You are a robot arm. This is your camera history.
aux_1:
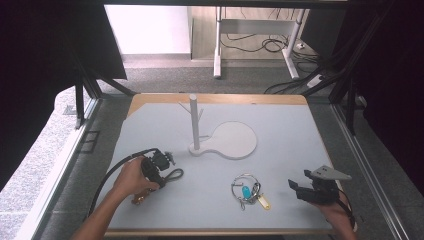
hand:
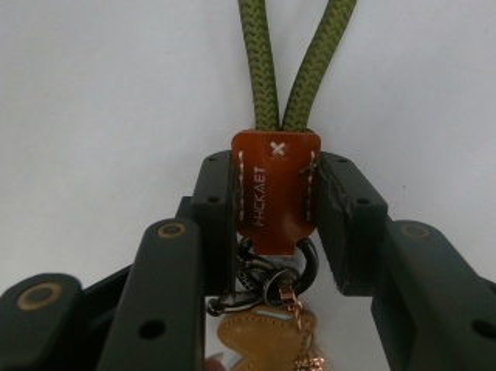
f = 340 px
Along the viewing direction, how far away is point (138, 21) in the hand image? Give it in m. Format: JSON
{"value_m": 0.098}
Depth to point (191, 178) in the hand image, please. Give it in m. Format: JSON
{"value_m": 0.112}
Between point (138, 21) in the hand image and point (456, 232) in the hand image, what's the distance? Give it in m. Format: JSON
{"value_m": 0.126}
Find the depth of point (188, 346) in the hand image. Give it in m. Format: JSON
{"value_m": 0.049}
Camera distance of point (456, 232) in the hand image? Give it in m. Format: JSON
{"value_m": 0.117}
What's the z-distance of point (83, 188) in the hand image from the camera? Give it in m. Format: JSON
{"value_m": 0.113}
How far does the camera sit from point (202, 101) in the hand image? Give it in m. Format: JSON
{"value_m": 0.105}
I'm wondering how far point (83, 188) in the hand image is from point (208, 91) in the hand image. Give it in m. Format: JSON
{"value_m": 0.053}
